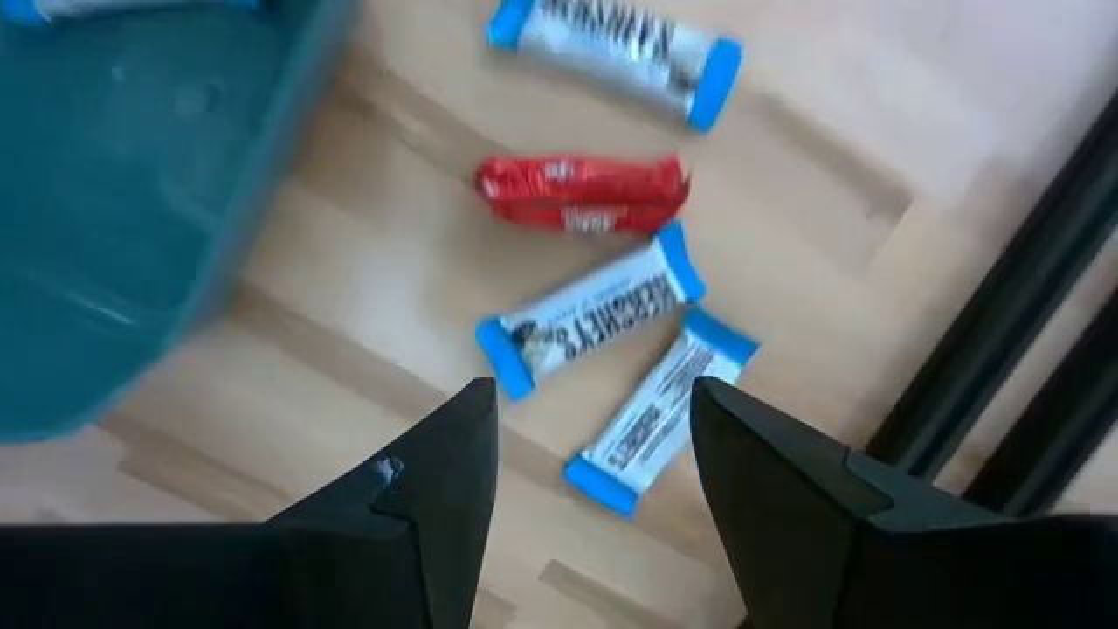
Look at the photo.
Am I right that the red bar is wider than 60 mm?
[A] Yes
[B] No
B

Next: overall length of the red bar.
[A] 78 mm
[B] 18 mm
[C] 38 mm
A

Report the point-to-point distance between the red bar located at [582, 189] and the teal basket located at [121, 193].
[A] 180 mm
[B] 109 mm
A

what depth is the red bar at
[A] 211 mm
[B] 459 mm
A

